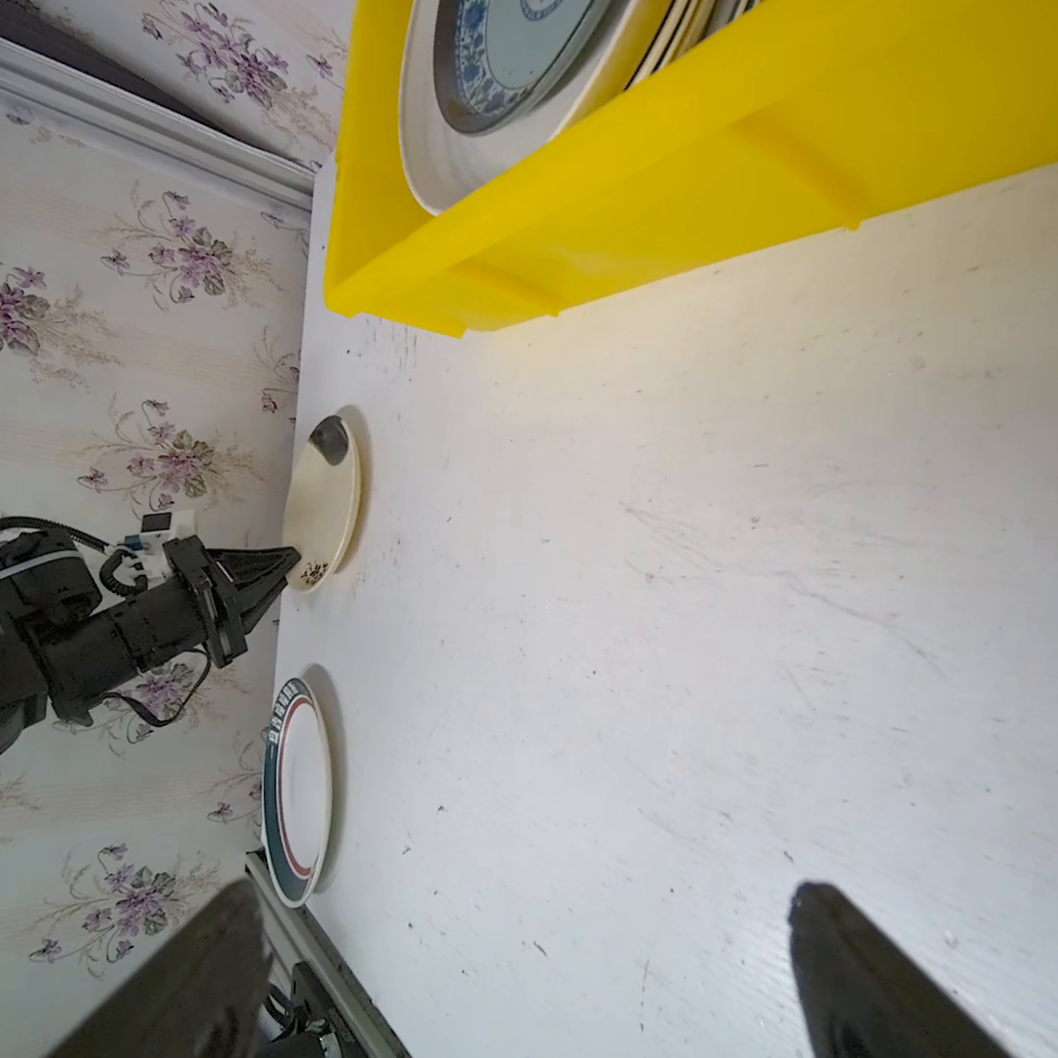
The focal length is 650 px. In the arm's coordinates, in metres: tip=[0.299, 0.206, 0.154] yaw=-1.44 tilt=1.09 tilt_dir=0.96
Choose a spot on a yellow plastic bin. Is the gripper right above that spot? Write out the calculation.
Yellow plastic bin: pixel (832, 108)
Spot straight below the gripper: (942, 799)
Offset right in the picture ≈ 0.023 m, ignoring height (the point only appears left of the landing spot because of the viewpoint)
Offset up in the picture ≈ 0.150 m
Picture right, in the arm's axes = (cos(yaw), sin(yaw)) = (cos(-1.44), sin(-1.44)) = (0.130, -0.991)
Picture up, in the arm's axes = (-sin(yaw), cos(yaw)) = (0.991, 0.130)
Move = offset right · picture right + offset up · picture up = 0.023 · (0.130, -0.991) + 0.150 · (0.991, 0.130) = (0.152, -0.003) m
Target = tip + move = (0.299, 0.206) + (0.152, -0.003) = (0.451, 0.203) m
Length of the move = √(0.152² + (-0.003)²) = 0.152 m
Lined up (within 0.02 m)? 0.152 ≥ 0.02, so no
